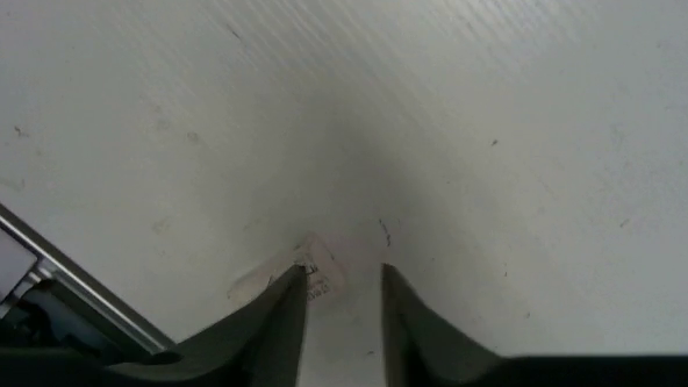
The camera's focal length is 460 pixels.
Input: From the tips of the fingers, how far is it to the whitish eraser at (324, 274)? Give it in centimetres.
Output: I'd put it at 7.5 centimetres.
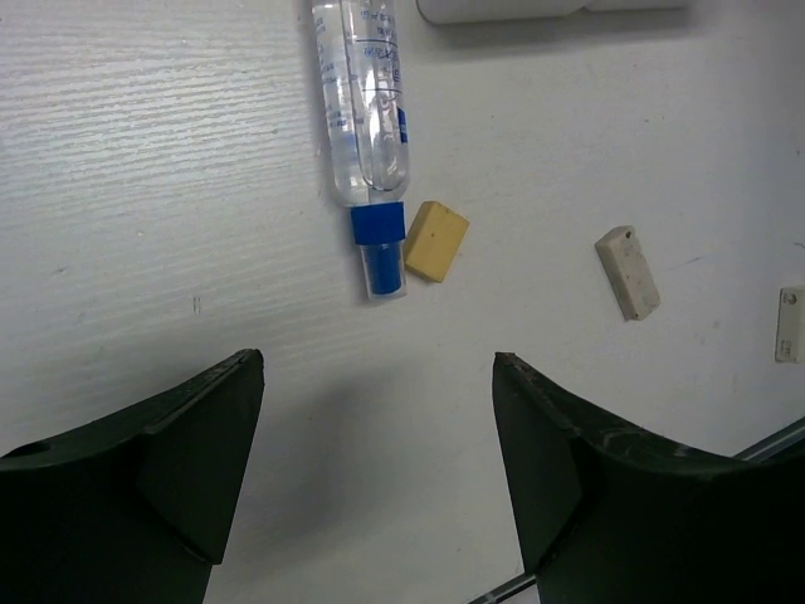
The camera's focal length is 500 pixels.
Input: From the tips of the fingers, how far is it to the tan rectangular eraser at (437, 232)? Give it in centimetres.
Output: I'd put it at 9.5 centimetres.
